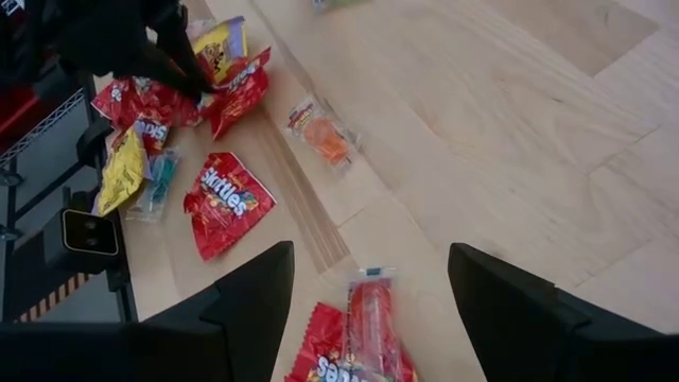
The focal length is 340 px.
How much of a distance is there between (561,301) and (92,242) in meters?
0.340

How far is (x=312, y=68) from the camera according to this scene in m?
0.304

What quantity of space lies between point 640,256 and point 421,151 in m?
0.130

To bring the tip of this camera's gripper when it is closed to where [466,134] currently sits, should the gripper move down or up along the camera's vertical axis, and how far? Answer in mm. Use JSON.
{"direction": "up", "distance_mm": 58}

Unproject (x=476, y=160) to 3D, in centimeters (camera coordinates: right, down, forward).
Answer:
(8.8, -2.1, 21.9)

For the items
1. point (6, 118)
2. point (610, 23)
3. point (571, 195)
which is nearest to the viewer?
point (571, 195)

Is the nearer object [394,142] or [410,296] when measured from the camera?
[410,296]

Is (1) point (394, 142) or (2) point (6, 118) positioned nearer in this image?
(1) point (394, 142)

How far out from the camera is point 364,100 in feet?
0.886

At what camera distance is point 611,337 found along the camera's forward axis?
0.053 m

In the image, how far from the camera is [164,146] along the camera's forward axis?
0.344 m

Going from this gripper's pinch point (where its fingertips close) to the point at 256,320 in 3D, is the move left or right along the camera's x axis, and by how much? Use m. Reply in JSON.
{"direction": "left", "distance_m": 0.028}

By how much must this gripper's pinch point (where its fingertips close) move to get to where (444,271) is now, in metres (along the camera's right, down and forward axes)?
(0.051, 0.028, 0.095)

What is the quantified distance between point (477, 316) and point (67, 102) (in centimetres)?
197.7

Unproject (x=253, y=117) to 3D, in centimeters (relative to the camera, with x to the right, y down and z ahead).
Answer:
(-7.9, -6.9, 31.1)

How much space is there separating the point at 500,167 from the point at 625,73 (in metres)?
0.090

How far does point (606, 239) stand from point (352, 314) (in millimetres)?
143

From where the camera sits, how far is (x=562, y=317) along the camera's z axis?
0.200 feet

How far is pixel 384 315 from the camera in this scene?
0.197 m

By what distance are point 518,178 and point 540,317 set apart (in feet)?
0.527

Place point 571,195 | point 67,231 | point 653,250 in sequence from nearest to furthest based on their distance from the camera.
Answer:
point 653,250, point 571,195, point 67,231

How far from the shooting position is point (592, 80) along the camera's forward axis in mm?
209

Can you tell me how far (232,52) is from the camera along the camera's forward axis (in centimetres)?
33.9

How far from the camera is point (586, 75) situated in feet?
0.694

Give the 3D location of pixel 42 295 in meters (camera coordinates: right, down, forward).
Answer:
(-1.381, 0.475, 1.580)

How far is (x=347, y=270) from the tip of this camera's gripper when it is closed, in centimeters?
12.3

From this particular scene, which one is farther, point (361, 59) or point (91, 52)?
point (361, 59)
